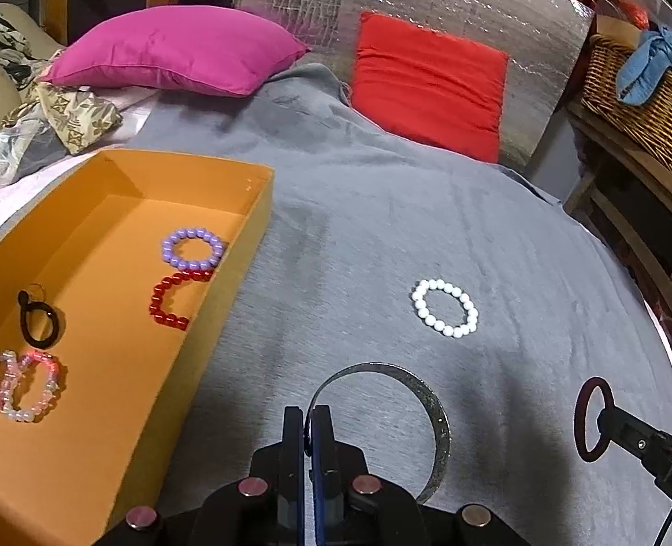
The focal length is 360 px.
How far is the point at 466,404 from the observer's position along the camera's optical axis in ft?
0.82

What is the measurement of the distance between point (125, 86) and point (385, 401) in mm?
633

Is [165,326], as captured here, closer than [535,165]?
Yes

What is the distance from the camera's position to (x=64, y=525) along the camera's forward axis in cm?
11.9

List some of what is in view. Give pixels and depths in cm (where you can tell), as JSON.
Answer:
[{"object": "magenta cushion", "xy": [179, 50], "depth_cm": 39.4}, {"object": "black hair tie", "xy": [41, 322]}, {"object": "purple bead bracelet", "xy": [192, 248]}, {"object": "orange box", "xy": [208, 322]}, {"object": "red bead bracelet", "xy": [168, 304]}, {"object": "red cushion", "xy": [428, 85], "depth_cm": 77.1}]

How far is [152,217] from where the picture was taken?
325 mm

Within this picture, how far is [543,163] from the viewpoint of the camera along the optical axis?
102.0 centimetres

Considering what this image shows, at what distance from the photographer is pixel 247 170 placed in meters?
0.32

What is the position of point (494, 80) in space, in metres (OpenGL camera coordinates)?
(0.432, 0.529, -0.789)

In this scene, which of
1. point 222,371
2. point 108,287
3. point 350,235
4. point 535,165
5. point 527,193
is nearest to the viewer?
point 222,371

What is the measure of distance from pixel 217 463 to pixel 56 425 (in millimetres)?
113

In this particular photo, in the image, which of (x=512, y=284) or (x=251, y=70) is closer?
(x=512, y=284)

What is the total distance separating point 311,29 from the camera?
83.0 cm

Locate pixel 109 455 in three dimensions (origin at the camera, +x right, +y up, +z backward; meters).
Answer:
(-0.135, -0.106, -0.160)

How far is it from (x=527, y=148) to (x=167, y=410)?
1.16 metres

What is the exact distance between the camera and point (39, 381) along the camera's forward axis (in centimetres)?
17.5

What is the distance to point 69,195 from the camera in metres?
0.27

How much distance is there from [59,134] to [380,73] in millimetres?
700
